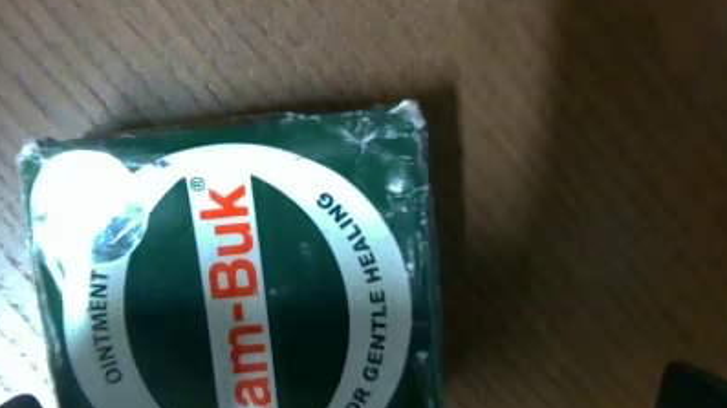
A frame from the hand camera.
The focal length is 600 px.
What's the 3D distance the point at [0, 161] to the point at [389, 385] in m? Round it. Leave out the unit.
0.08

How far is the point at [94, 94] from me, looking through this camera in m? Round it. Leave out the unit.
0.11

camera to the point at [672, 344] distance pls
[m] Round it. Leave out the unit.
0.13

Could you estimate how far the point at [77, 196] is from the camera in m? Round it. Leave out the unit.
0.09

Checking: how far is the point at [94, 94] from the point at [288, 211] in m? Round it. Leave out the unit.
0.05

Compute the depth of the point at [389, 385] in camera coordinates. [m] Round it. Leave out the unit.
0.09

Could you check if the point at [288, 211] is closer to the camera than 0.056 meters?
no

